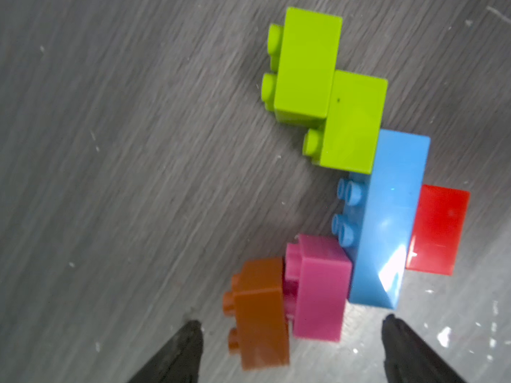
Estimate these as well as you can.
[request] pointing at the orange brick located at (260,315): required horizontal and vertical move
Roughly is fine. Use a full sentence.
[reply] The lateral and vertical move bringing the gripper in line with the orange brick located at (260,315) is 10 mm left and 12 mm up.
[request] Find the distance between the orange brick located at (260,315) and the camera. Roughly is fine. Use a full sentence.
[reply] Measured from the camera, the orange brick located at (260,315) is 90 mm away.
